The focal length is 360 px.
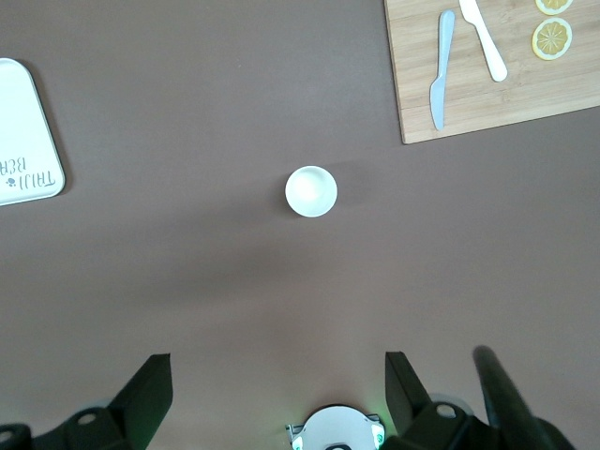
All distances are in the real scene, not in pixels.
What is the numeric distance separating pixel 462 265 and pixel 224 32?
0.565 metres

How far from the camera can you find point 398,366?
134 millimetres

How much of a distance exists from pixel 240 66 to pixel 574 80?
0.536m

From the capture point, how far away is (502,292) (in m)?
0.669

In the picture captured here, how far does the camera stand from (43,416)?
728mm

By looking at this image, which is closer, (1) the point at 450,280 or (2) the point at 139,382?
(2) the point at 139,382

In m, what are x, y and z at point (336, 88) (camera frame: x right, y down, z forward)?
(0.054, -0.222, 0.583)

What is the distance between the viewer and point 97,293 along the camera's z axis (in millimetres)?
666

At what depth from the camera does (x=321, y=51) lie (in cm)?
57.0

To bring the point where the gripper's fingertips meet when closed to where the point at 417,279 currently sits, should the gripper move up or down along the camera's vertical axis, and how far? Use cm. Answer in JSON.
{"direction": "down", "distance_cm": 3.8}

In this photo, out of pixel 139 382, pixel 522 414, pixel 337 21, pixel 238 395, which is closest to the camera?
pixel 522 414

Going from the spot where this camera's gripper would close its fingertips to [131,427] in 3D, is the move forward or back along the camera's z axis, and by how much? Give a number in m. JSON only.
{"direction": "back", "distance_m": 0.049}

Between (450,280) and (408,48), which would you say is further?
(450,280)

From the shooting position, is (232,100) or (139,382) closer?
(139,382)

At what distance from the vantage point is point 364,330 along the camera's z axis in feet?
2.251

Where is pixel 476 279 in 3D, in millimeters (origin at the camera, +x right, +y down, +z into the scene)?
(320, 98, 663)

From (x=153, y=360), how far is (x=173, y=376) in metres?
0.630

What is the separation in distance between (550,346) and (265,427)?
0.587 m

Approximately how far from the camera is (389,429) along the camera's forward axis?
0.740m

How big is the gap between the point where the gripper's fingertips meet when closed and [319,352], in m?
0.566

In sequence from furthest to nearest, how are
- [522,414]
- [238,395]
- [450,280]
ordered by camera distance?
[238,395] > [450,280] > [522,414]

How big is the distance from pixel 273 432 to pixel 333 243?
1.384ft

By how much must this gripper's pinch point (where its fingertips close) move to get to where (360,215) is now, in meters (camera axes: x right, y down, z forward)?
(0.112, -0.080, 0.470)

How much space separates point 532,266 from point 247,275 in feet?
1.705

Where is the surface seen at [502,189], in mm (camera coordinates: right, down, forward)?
(345, -63, 623)

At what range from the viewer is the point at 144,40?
56.5cm

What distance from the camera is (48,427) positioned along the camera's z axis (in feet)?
2.404
